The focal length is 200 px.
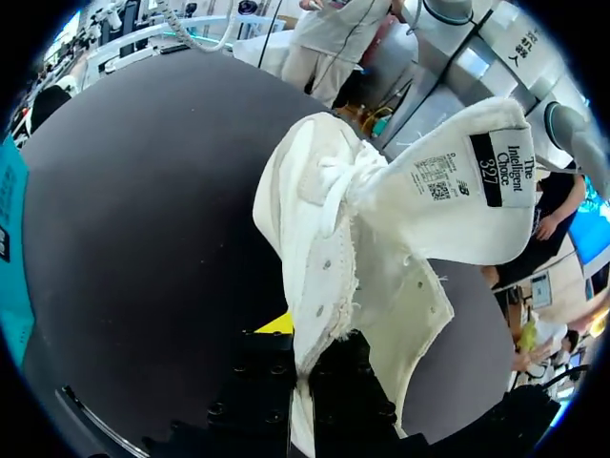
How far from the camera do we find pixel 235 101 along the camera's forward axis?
29.5cm

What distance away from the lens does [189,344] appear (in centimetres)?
13.8

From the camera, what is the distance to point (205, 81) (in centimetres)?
30.5

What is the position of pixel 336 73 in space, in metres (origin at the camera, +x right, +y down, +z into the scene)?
(0.181, -0.853, 0.821)

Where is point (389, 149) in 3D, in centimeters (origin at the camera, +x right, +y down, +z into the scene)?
(32.2, -31.5, 66.0)

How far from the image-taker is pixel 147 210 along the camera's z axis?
17.2cm

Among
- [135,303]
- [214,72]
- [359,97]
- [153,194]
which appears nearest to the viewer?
[135,303]

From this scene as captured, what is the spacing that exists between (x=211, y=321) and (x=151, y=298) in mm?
63

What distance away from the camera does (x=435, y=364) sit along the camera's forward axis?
204 mm

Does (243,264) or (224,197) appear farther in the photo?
(224,197)

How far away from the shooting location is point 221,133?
0.251 metres

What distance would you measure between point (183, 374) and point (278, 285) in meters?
0.130

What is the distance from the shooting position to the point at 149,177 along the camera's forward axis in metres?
0.186

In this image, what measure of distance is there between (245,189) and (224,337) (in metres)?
0.160

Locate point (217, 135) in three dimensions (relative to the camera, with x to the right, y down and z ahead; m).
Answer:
(-0.123, -0.142, 0.247)

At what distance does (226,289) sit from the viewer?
17.2 centimetres

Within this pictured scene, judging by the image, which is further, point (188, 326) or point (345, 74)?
point (345, 74)

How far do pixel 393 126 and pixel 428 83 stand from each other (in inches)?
9.11

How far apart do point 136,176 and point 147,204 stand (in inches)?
2.01

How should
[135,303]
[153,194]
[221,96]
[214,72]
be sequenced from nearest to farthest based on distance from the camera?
[135,303] → [153,194] → [221,96] → [214,72]

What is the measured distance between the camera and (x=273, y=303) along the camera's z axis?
18.1 cm

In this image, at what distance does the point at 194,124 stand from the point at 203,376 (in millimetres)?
324

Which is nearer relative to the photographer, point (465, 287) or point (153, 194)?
point (153, 194)
